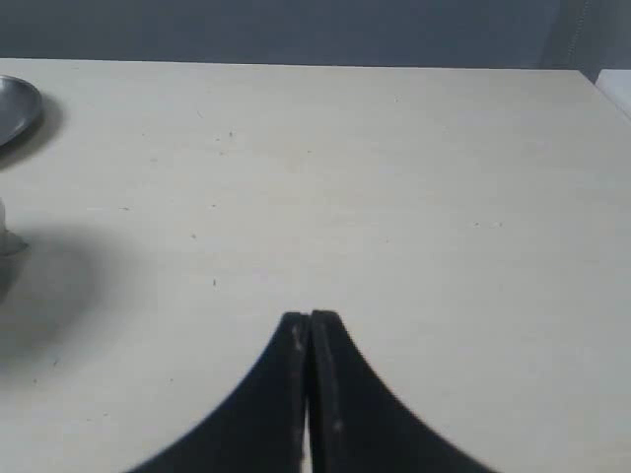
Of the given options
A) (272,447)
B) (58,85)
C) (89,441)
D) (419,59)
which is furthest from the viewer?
(419,59)

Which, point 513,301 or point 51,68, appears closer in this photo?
point 513,301

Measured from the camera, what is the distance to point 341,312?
12.89 inches

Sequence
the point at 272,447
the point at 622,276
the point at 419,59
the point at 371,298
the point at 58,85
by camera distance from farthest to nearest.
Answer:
1. the point at 419,59
2. the point at 58,85
3. the point at 622,276
4. the point at 371,298
5. the point at 272,447

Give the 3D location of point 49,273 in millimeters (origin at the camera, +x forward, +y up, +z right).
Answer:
(347, -40, -187)

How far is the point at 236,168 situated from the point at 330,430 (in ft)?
1.311

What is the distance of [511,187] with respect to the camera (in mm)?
444

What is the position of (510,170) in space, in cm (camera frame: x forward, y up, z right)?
(46.5, 4.3, 18.6)

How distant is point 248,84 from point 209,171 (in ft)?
0.615

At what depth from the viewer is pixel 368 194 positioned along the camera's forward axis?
43.0 centimetres

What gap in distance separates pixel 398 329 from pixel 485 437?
0.259ft

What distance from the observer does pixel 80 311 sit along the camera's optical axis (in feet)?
1.057

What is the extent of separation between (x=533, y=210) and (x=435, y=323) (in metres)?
0.164

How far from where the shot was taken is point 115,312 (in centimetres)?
32.2

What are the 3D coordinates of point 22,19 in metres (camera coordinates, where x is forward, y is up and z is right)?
(0.789, 0.318, -0.471)

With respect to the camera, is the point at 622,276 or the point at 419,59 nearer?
the point at 622,276

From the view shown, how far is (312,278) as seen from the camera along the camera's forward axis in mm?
351

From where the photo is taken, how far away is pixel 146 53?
847 millimetres

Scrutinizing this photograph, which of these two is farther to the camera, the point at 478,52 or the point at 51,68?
the point at 478,52

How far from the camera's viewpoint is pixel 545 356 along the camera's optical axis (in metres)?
0.309

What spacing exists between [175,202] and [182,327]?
13.3 centimetres

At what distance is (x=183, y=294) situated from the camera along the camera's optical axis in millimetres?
336

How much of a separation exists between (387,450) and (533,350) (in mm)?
286
